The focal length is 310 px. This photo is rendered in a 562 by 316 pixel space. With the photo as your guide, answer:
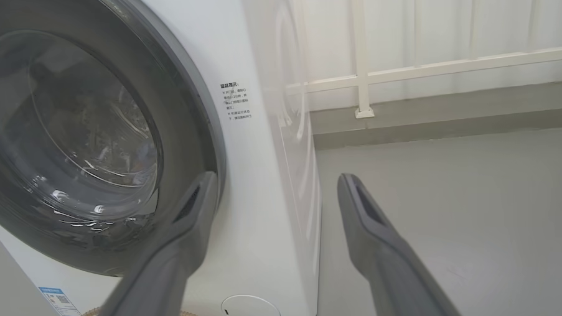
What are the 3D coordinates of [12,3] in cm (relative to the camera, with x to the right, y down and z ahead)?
(-30.0, -17.3, 31.7)

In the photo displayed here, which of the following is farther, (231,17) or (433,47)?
(433,47)

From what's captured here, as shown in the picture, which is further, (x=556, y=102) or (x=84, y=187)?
(x=556, y=102)

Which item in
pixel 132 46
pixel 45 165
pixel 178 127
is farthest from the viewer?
pixel 45 165

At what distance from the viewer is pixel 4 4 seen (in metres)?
0.32

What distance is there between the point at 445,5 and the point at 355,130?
0.55m

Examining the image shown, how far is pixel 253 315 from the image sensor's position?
0.56 metres

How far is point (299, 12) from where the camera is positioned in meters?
1.16

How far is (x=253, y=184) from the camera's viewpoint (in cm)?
41.6

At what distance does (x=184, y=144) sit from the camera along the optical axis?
14.29 inches

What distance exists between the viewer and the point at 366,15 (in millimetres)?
1168

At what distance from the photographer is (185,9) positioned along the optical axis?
1.056 feet

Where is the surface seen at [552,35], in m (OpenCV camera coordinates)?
(0.980, -0.444, 1.100)

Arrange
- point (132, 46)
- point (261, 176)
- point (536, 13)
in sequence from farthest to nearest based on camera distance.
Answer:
point (536, 13), point (261, 176), point (132, 46)

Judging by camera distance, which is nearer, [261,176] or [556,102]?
[261,176]

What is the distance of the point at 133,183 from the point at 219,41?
0.30 meters

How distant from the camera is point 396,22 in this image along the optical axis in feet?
3.82

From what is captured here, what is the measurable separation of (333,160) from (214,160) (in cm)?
87.3

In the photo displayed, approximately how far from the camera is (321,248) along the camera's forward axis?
79.0cm

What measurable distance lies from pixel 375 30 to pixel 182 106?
3.517 ft

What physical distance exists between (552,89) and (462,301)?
1068mm

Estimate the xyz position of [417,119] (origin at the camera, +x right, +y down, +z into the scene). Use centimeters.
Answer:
(52.0, -14.7, 118.7)

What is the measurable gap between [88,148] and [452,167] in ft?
3.32
